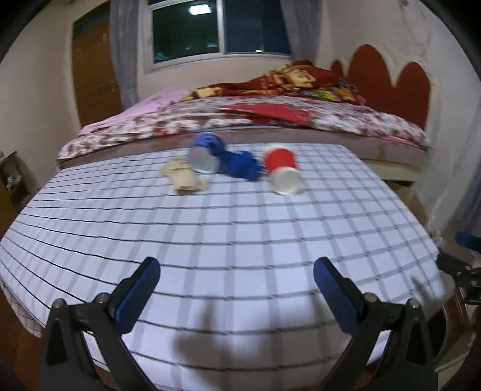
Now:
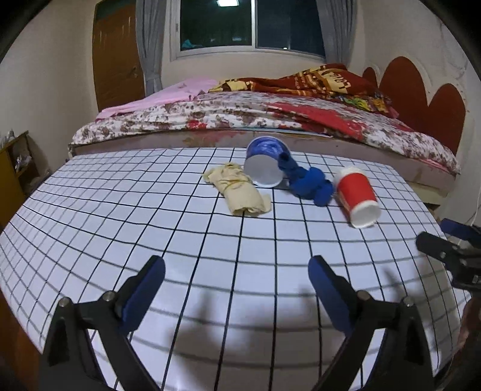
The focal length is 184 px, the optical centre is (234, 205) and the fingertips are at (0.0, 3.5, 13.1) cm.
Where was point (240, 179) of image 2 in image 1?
[182, 167]
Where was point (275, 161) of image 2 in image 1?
[206, 149]
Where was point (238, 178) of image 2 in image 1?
[180, 167]
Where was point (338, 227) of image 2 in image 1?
[262, 195]
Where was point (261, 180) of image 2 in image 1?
[202, 167]
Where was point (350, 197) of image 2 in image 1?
[272, 169]
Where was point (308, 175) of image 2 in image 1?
[237, 157]
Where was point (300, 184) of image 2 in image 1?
[231, 166]
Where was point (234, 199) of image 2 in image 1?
[176, 182]
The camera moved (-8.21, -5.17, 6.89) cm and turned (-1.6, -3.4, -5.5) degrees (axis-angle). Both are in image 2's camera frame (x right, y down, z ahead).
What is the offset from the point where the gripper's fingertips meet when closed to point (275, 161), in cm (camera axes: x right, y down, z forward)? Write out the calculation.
In image 1: (206, 149)
Lens distortion: small
With the camera's turn undone = (206, 149) rotated by (1.6, 3.4, 5.5) degrees = (223, 142)
Disparity in x = 223 - 275 = -52 px
Pixels from centre = 223 - 234 = -11 px
Depth = (focal length * move right - pixels from centre * move ahead) / disparity = (184 * (-8.21) - (-11) * 6.89) / (-52) = (-1510.64 - (-75.79)) / (-52) = -1434.85 / (-52) = 27.6 cm
Right of the camera: about 6.3 cm
Down from the camera: about -6.8 cm
Offset = (right, down, depth) - fingertips = (6.3, -6.8, 27.6) - (0.0, 3.5, 13.1) = (6.3, -10.3, 14.5) cm
Would the fingertips close on that exact spot? no
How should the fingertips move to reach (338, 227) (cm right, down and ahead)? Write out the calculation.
In image 1: (262, 195)
Lens distortion: too large to triangulate
Depth: about 23.7 cm
Right of the camera: about 15.1 cm
Down from the camera: about 3.2 cm
Offset = (right, down, depth) - fingertips = (15.1, 3.2, 23.7) - (0.0, 3.5, 13.1) = (15.1, -0.3, 10.6) cm
Would the fingertips close on that exact spot? no
